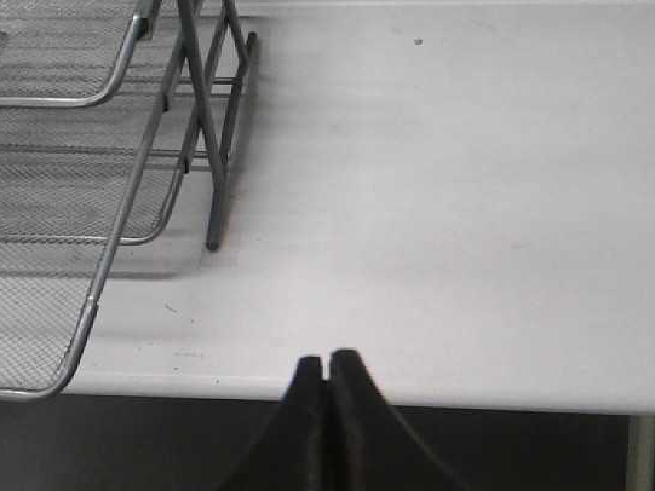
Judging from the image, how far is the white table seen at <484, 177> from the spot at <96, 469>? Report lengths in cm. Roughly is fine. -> Approx. 89 cm
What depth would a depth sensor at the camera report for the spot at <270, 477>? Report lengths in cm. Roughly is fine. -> Approx. 7 cm
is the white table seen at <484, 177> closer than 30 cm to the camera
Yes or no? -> No
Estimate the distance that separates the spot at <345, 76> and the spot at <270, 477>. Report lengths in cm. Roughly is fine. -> Approx. 56 cm
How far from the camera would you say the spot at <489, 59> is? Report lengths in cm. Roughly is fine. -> Approx. 61 cm
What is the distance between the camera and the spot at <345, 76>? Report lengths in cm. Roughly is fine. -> Approx. 60 cm
